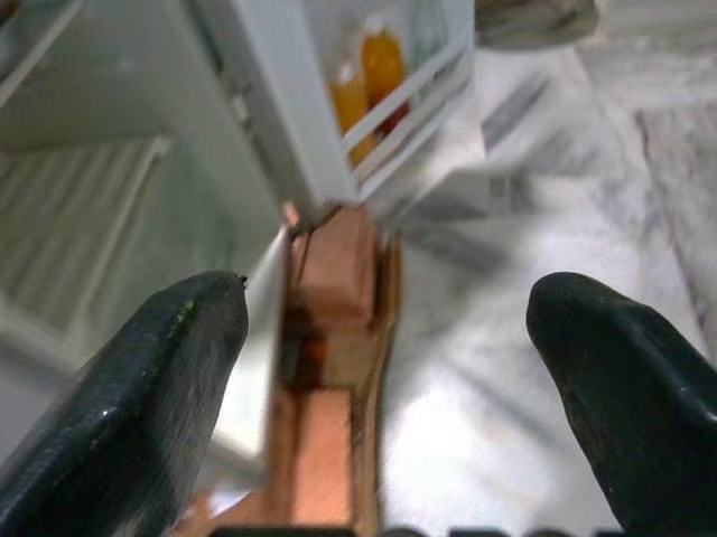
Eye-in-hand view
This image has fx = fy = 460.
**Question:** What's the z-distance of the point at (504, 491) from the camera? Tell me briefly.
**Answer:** Its depth is about 68.5 centimeters.

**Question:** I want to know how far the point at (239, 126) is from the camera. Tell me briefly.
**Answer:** I'd estimate 59.6 centimeters.

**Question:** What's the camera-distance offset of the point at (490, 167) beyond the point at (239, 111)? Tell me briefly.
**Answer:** Around 48.6 centimeters deeper.

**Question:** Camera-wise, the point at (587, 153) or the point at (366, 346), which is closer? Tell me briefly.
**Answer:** The point at (366, 346), I think.

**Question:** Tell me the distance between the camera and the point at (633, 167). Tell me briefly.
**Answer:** I'd estimate 99.9 centimeters.

